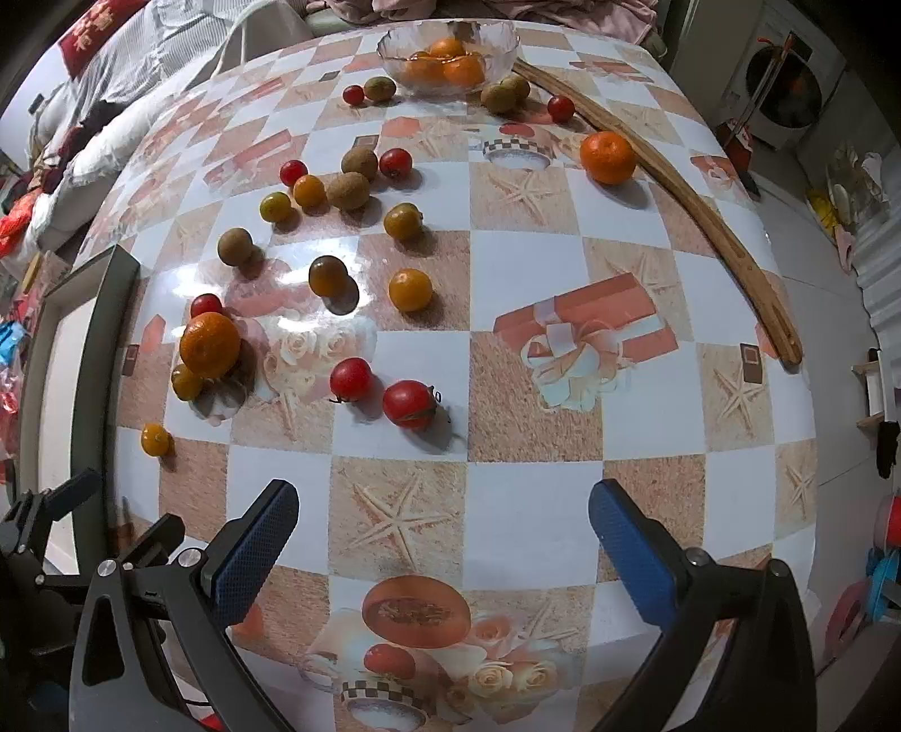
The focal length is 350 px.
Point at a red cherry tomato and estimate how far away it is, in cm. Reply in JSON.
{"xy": [352, 377], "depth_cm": 15.4}
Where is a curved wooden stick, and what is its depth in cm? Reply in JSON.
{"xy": [721, 240], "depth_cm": 16.3}
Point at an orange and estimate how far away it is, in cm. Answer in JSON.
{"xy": [608, 159], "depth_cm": 16.6}
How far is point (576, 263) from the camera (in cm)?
17.7
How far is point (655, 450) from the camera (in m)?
0.151
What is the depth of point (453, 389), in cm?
16.6
